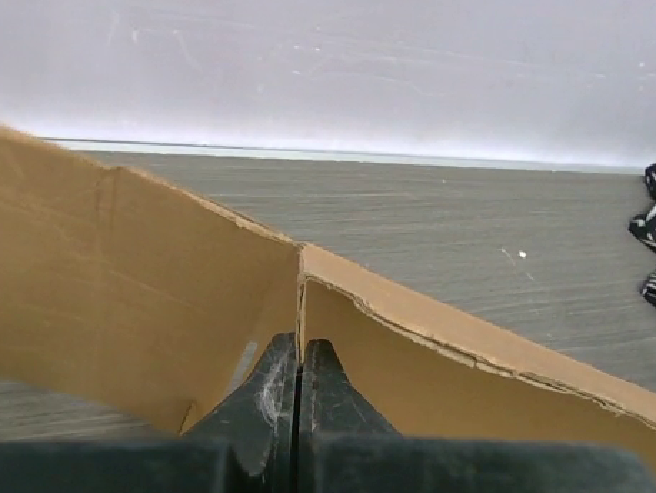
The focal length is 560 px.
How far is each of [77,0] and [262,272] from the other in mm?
276

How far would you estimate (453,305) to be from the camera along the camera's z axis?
1.423ft

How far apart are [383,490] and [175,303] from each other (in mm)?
174

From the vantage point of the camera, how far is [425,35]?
0.45 meters

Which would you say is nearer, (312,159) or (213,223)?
(213,223)

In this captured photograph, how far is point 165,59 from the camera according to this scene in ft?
1.32

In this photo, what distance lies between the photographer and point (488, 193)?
538 mm

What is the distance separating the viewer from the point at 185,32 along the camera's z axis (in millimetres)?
389

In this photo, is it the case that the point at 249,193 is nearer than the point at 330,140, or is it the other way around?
the point at 249,193

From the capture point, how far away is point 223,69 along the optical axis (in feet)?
1.39

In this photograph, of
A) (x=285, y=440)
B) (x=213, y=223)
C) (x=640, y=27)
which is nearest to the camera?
(x=285, y=440)

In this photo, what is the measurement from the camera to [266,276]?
0.578 ft

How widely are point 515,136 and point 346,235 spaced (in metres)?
0.25

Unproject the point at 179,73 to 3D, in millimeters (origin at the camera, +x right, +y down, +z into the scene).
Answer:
(-109, -127, 414)

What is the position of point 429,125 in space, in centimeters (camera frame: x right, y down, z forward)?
(9.4, -11.2, 53.5)

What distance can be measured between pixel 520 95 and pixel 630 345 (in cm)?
24.5

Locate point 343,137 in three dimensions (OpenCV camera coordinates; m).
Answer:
(0.014, -0.097, 0.515)

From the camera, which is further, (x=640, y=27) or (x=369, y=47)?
(x=640, y=27)

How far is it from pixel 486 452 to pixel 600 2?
53.5 centimetres

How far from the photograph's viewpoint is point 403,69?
0.47 m

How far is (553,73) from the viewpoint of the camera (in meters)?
0.53

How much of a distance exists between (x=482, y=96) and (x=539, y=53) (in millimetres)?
57

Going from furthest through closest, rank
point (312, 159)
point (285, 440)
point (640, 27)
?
point (640, 27) → point (312, 159) → point (285, 440)
